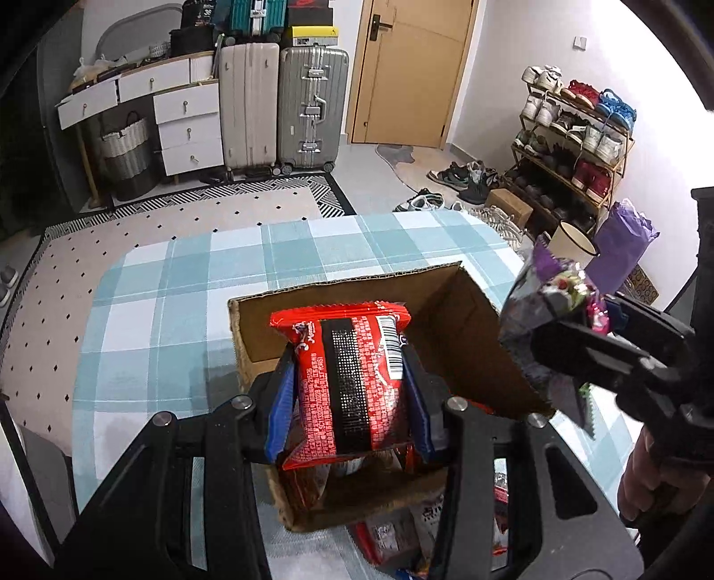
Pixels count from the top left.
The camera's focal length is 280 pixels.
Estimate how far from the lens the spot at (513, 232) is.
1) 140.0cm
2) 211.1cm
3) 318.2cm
1) 140.0cm
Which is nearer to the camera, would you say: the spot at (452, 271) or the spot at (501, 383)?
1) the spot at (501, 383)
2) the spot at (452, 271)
1) the spot at (501, 383)
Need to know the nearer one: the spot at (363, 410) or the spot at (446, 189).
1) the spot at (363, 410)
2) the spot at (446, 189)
1) the spot at (363, 410)
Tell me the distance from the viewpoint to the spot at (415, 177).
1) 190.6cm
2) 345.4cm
1) 190.6cm
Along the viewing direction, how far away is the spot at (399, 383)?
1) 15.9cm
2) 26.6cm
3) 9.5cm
3) 9.5cm
